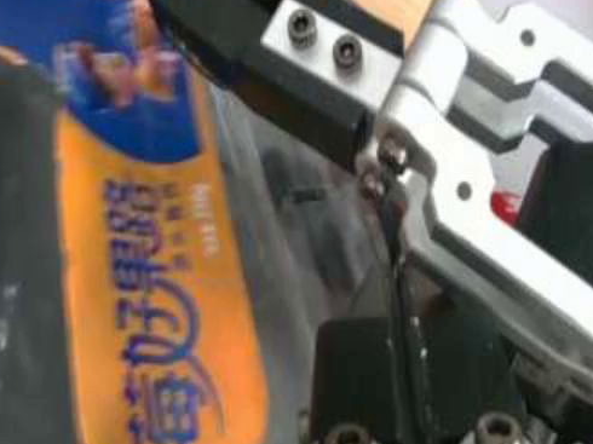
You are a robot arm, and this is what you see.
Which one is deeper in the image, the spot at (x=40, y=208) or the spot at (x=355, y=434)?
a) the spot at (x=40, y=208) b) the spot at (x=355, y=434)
a
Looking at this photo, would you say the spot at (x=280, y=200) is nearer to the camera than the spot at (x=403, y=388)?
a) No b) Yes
a
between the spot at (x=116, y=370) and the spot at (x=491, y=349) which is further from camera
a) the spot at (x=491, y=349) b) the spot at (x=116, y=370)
b
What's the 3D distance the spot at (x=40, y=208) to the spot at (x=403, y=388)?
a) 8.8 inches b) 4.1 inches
b
